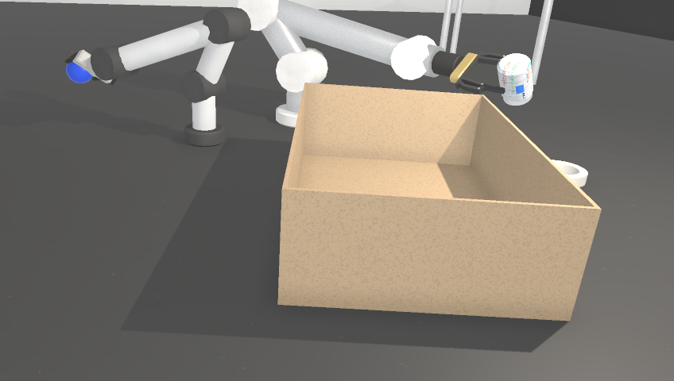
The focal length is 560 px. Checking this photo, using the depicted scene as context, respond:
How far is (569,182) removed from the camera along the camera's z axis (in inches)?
30.93

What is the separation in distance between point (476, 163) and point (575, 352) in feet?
2.000

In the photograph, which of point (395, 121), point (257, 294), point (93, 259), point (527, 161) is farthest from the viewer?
point (395, 121)

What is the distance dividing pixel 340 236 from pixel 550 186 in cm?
35.0

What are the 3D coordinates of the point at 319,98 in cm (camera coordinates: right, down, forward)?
(-3.8, -20.6, 125.0)

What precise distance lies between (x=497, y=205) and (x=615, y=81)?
210.4 centimetres

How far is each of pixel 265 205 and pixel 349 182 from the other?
207 mm

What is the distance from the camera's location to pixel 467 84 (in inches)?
53.50

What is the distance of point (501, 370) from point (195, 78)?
2.968 feet

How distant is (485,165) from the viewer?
119.1cm

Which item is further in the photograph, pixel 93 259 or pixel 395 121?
pixel 395 121

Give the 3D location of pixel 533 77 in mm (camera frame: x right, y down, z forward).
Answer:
(790, -455, 2258)

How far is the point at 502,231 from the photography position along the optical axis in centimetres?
71.6

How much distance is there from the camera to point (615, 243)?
3.285 feet

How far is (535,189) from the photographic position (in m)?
0.908

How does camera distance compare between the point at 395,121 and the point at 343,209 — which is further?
the point at 395,121

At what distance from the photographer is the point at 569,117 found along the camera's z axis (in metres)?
1.822

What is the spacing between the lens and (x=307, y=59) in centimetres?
143.6

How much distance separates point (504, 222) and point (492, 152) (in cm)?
46.5

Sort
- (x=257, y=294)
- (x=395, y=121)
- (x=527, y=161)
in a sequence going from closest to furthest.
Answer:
(x=257, y=294) < (x=527, y=161) < (x=395, y=121)

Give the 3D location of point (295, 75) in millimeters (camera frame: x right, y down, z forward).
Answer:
(-108, -297, 1454)

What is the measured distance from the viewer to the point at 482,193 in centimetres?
116.4
